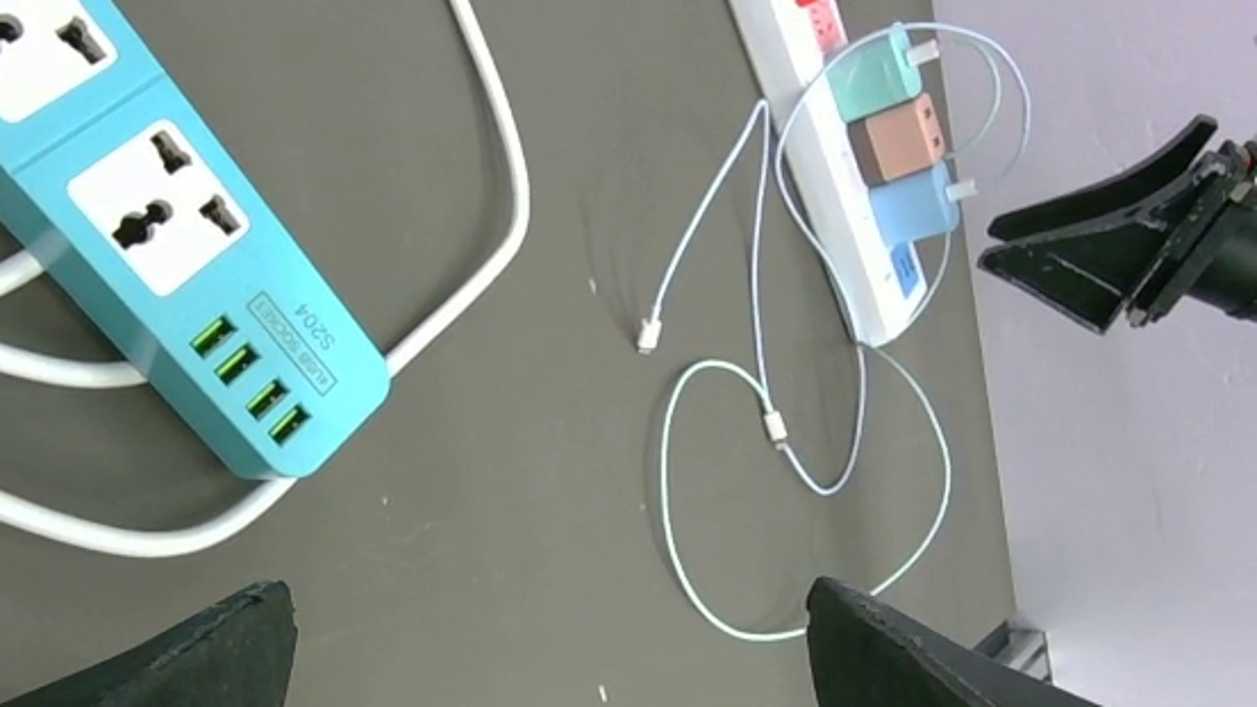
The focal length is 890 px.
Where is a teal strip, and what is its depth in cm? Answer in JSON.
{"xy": [123, 194], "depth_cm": 21.9}
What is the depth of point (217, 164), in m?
0.23
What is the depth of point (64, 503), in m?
0.24
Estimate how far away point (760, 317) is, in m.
0.52
